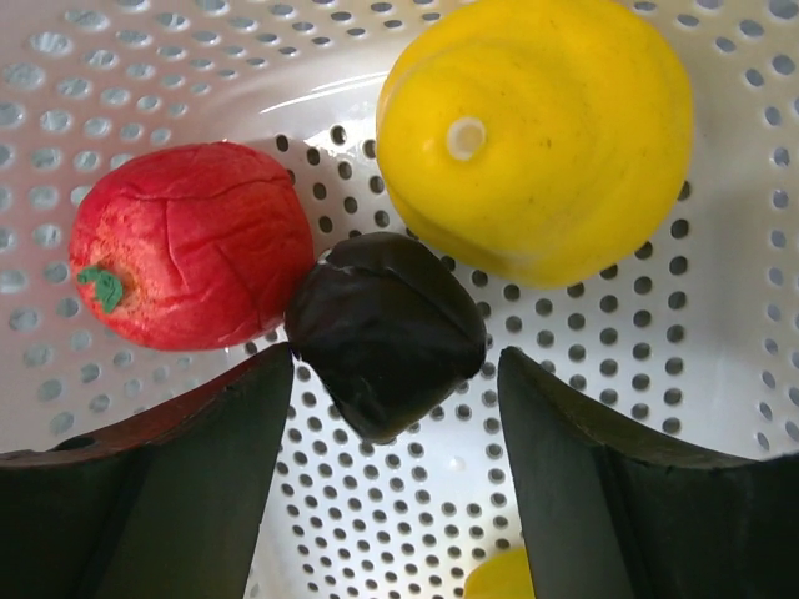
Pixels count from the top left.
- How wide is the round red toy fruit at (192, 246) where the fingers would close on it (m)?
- Approximately 0.063m
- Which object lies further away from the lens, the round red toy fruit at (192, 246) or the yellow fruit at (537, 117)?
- The round red toy fruit
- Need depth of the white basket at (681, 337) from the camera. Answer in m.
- Approximately 0.163m
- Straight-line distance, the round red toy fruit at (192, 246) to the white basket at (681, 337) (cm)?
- Approximately 15.3cm
